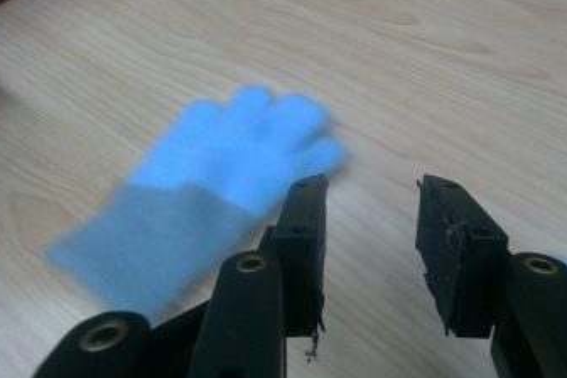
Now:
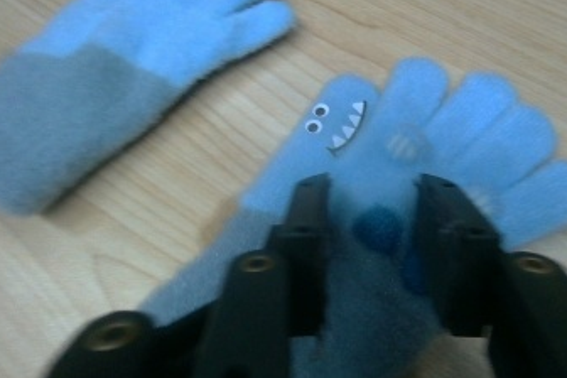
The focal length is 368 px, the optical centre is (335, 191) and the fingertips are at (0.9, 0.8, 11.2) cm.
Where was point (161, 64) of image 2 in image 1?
[244, 199]
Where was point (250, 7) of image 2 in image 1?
[309, 144]
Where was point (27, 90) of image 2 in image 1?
[143, 223]
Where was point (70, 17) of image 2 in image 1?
[166, 153]
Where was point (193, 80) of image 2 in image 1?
[270, 210]
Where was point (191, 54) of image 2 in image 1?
[266, 188]
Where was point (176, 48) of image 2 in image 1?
[254, 183]
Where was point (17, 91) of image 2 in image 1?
[135, 225]
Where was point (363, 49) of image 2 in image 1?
[400, 177]
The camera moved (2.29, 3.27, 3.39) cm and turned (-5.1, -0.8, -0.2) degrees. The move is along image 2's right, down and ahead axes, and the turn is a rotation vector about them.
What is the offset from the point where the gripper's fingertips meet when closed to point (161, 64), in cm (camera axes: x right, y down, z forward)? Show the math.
Match in image 1: (244, 199)
Lens distortion: small
Without the rotation = (244, 199) rotated by (5.1, 0.8, 0.2) degrees = (249, 166)
Shift in y = 166 - 64 = 102 px
Pixels from centre = 166 - 191 = -25 px
Depth = (focal length · move down - pixels from centre · move ahead) / shift = (368 · 3.27 - (-25) · 3.39) / 102 = (1203.36 - (-84.75)) / 102 = 1288.11 / 102 = 12.6 cm
Right of the camera = (x - centre x) · depth / focal length = (161 - 335) · 12.6 / 368 = -6.0 cm
Down from the camera = (y - centre y) · depth / focal length = (64 - 191) · 12.6 / 368 = -4.3 cm
From the fingertips = (right, down, depth) - fingertips = (-6.0, -4.3, 12.6) - (0.9, 0.8, 11.2) = (-6.9, -5.1, 1.4) cm
Would closing now pinch that exact spot? no
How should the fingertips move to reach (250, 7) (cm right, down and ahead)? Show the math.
Match in image 1: (309, 144)
Lens distortion: small
Without the rotation = (309, 144) rotated by (5.1, 0.8, 0.2) degrees = (314, 110)
Shift in y = 110 - 7 = 103 px
Pixels from centre = 110 - 191 = -81 px
Depth = (focal length · move down - pixels from centre · move ahead) / shift = (368 · 3.27 - (-81) · 3.39) / 103 = (1203.36 - (-274.59)) / 103 = 1477.95 / 103 = 14.3 cm
Right of the camera = (x - centre x) · depth / focal length = (250 - 335) · 14.3 / 368 = -3.3 cm
Down from the camera = (y - centre y) · depth / focal length = (7 - 191) · 14.3 / 368 = -7.2 cm
From the fingertips = (right, down, depth) - fingertips = (-3.3, -7.2, 14.3) - (0.9, 0.8, 11.2) = (-4.2, -8.0, 3.1) cm
Would closing now pinch that exact spot? no
